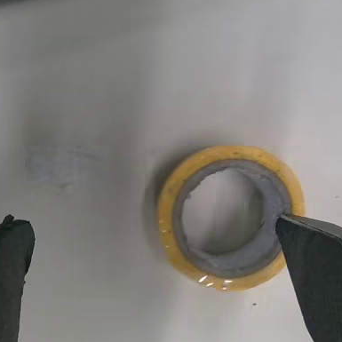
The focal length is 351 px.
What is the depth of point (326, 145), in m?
0.122
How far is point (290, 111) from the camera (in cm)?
12.2
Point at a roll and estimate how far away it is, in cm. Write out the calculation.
Location: (219, 275)
Edges: (202, 284), (252, 146)
Apparent size = √((252 − 202)² + (284 − 146)²) = 147 px
True size ≈ 5.0 cm
Depth = focal length × true size / apparent size = 351 × 5.0 / 147 = 11.9 cm
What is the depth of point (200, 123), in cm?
12.4
